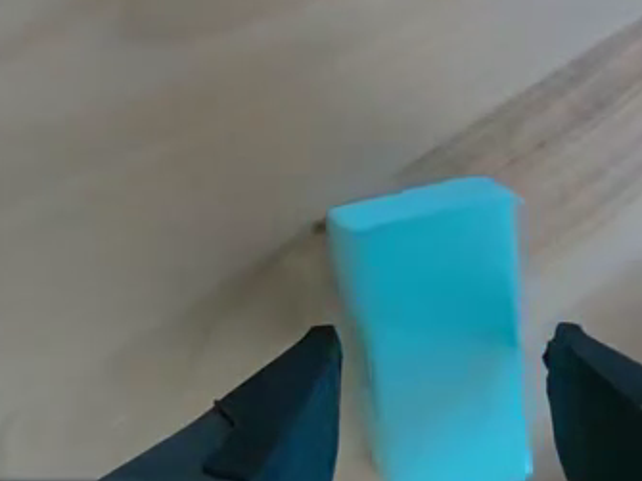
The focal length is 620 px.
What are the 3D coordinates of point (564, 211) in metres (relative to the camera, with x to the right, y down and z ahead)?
(0.053, -0.006, 0.131)

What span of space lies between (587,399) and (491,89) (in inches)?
2.46

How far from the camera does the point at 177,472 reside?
0.060 m

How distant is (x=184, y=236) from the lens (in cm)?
11.3

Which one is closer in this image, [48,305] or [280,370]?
[280,370]

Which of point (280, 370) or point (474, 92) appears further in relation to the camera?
point (474, 92)

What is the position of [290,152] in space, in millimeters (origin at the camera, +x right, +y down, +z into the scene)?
(-5, -16, 112)

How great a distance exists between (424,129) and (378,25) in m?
0.021

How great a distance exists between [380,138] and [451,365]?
4.3 cm

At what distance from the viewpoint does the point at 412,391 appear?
11.0 centimetres

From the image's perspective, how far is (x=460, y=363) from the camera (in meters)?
0.110

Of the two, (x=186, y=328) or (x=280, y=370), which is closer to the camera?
(x=280, y=370)

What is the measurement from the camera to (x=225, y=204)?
0.112 metres

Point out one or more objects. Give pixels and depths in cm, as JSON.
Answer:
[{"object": "mint green block", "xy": [428, 340], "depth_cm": 10.7}]

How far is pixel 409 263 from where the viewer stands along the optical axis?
102 mm

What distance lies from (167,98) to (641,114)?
0.096 metres

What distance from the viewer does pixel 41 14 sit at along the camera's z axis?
96 millimetres

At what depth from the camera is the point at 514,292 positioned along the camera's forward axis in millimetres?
108
